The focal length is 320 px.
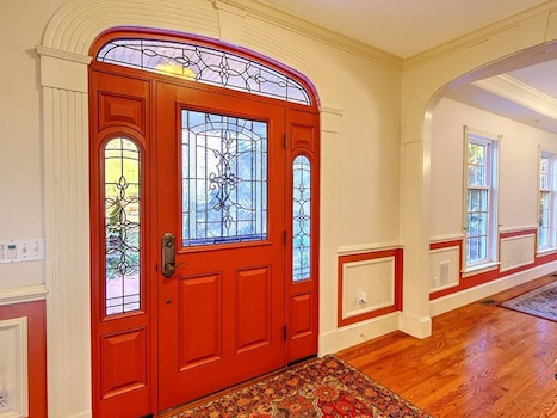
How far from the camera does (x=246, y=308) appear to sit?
2493 mm

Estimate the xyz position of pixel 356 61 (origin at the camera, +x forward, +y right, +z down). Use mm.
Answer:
(2927, 730, -1376)

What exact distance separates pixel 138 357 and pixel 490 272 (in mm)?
4649

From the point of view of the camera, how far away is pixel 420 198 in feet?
10.3

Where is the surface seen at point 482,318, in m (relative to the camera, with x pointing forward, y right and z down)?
(3.69, 2.42, 1.29)

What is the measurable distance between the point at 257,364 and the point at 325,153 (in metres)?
1.80

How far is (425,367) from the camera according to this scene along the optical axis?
2.67m

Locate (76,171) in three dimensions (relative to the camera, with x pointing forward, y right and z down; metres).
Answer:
(1.84, -1.11, -0.21)

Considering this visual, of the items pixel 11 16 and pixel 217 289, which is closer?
pixel 11 16

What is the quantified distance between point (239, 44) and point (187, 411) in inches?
99.9

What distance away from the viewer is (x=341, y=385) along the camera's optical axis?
2.42 meters

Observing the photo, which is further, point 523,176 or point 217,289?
point 523,176

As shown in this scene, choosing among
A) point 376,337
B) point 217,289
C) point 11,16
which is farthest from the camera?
point 376,337

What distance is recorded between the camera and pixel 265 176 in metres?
2.51

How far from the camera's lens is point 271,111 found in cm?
250

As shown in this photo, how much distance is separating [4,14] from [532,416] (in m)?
3.85

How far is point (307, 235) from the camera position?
2.79 meters

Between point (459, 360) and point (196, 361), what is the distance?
7.33ft

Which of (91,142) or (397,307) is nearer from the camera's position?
(91,142)

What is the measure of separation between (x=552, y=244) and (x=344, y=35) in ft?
19.9

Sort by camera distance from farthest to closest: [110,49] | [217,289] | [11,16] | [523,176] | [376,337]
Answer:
[523,176] → [376,337] → [217,289] → [110,49] → [11,16]

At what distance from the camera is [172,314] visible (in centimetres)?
219

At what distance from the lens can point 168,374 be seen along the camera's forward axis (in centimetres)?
220
